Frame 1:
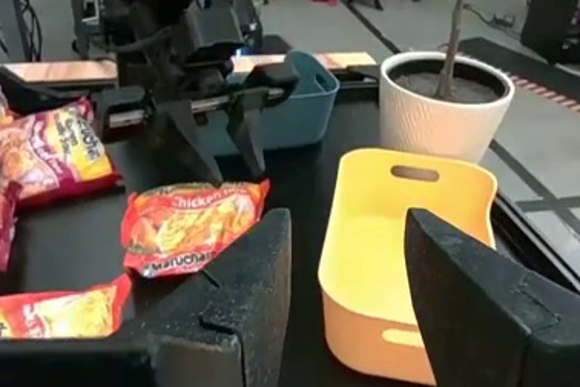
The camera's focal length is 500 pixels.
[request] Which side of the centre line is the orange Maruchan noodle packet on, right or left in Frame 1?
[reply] Left
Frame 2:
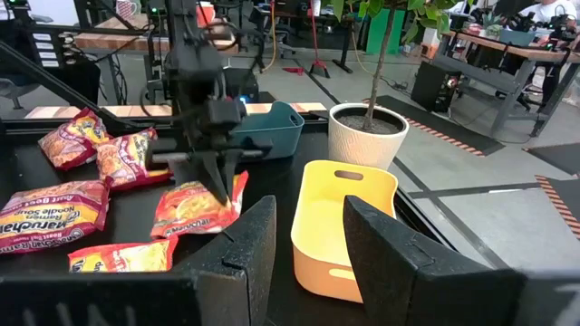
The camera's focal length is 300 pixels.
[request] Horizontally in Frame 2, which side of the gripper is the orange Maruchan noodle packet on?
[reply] Left
